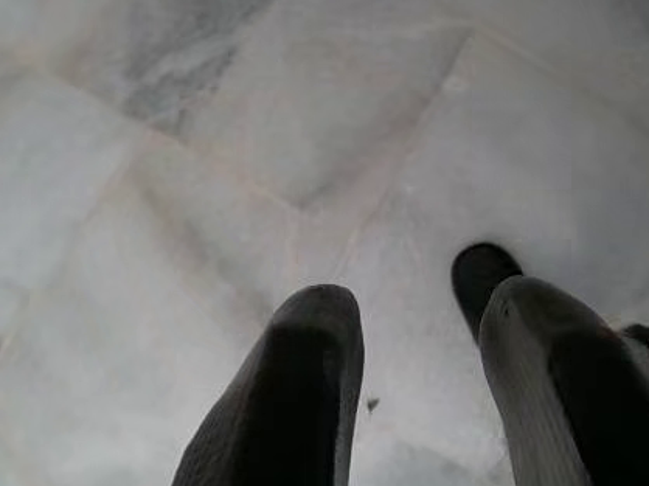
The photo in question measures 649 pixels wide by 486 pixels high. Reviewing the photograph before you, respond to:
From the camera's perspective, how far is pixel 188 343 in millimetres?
703

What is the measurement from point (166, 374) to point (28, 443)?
19.3cm

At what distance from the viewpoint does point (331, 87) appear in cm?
66.0

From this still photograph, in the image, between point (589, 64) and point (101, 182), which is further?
point (101, 182)

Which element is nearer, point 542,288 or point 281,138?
point 542,288

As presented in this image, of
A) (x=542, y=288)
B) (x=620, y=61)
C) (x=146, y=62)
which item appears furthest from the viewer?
(x=146, y=62)

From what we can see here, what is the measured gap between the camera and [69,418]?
29.05 inches

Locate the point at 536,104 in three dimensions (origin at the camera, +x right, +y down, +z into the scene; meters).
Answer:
(0.210, -0.137, 0.616)

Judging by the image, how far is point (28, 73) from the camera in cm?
74.3

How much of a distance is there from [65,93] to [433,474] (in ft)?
1.891

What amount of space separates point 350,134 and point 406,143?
59mm

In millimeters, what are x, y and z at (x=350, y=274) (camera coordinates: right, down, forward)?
(27, 33, 661)

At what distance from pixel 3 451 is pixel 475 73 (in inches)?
26.76

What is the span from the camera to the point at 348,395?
0.263 feet

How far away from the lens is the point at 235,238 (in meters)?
0.687

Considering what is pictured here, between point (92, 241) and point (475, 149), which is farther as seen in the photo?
point (92, 241)

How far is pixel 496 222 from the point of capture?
2.060ft

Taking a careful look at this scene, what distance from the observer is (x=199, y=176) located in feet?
2.277

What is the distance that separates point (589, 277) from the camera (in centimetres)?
61.0

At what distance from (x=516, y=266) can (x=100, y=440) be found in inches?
19.73

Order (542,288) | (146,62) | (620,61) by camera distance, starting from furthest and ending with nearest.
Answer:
(146,62)
(620,61)
(542,288)

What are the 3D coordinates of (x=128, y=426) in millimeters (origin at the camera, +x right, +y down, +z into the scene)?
(-220, 207, 722)

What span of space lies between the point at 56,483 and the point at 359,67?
22.84 inches
